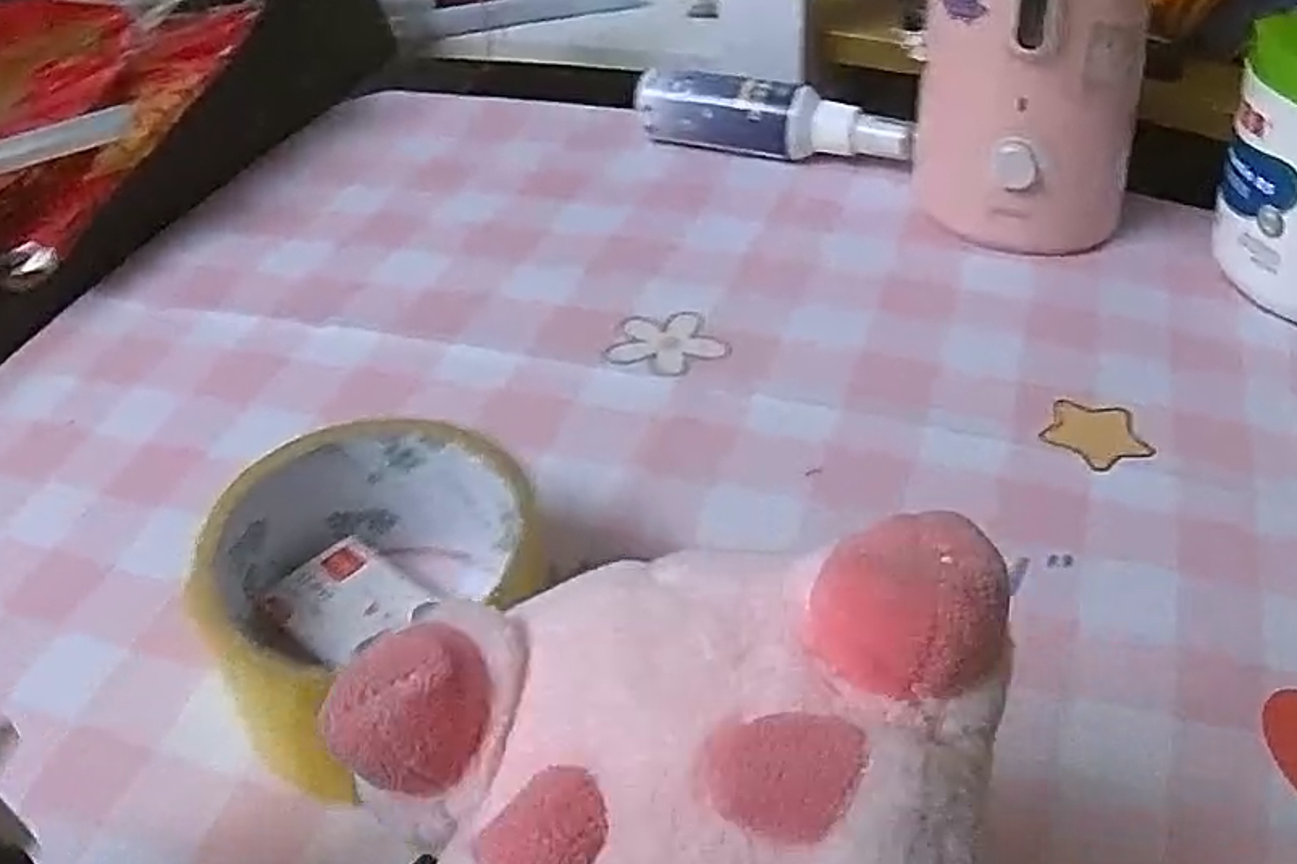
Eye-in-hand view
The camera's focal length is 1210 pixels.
From the camera's view, can you rule out the pink plush paw being to the left of the pink humidifier?
Answer: no
Which way should a wrist camera swing, left or right, to re-center its view from the spray bottle seen at 758,113 to the pink humidifier?
Answer: right
Does the pink plush paw fail to be nearer the lens than the pink humidifier?
Answer: no
